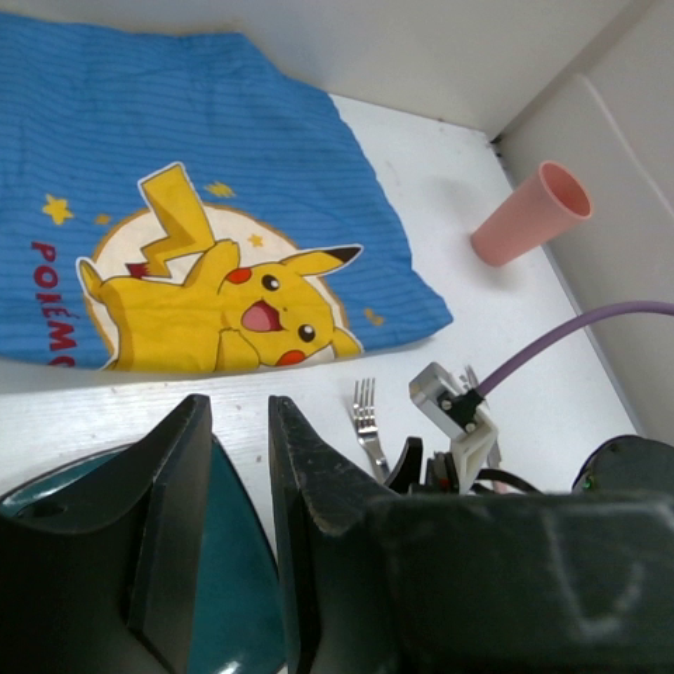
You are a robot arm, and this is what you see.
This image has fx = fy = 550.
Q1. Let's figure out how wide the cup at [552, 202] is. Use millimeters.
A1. My estimate is 72 millimeters.

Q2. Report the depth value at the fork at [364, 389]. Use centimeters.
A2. 53.6 centimeters or so.

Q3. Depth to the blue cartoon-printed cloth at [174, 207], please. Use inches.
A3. 20.8 inches.

